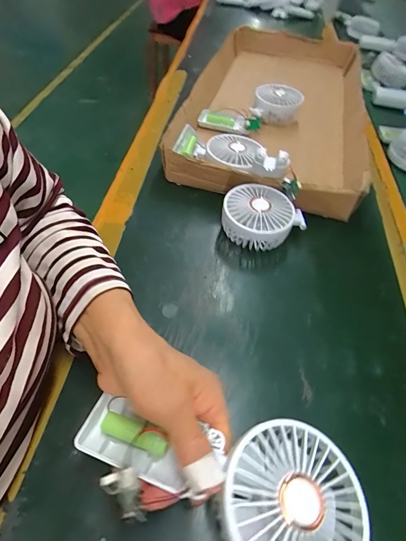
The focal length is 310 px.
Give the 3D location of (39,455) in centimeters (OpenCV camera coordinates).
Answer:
(-12.7, 14.4, 24.4)

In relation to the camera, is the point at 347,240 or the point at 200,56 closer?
the point at 347,240

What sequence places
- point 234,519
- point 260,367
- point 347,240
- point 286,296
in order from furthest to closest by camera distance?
1. point 347,240
2. point 286,296
3. point 260,367
4. point 234,519

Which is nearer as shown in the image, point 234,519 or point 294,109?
point 234,519

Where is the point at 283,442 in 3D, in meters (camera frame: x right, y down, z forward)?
(0.051, 0.109, 0.198)

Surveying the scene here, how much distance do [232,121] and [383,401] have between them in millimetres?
481

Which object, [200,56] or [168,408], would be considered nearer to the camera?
[168,408]

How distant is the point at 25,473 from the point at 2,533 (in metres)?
0.035

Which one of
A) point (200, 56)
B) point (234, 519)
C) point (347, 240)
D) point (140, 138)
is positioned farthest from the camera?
point (200, 56)

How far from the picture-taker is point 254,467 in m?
0.186

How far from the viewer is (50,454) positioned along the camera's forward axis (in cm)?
24.6

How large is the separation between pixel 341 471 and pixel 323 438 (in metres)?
0.020

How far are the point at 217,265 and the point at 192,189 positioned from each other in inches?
5.83

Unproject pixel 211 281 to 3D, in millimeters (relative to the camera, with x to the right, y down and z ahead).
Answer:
(9, 12, 360)

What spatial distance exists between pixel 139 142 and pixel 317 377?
1.450ft

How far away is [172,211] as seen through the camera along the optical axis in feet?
1.419

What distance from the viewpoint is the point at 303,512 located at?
0.576 feet

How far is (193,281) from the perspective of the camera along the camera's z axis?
1.174 ft

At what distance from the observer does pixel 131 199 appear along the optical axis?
434 millimetres

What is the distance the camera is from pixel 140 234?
0.397m

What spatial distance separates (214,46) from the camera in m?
0.916

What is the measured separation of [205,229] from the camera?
412 millimetres

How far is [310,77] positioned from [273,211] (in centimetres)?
61.8
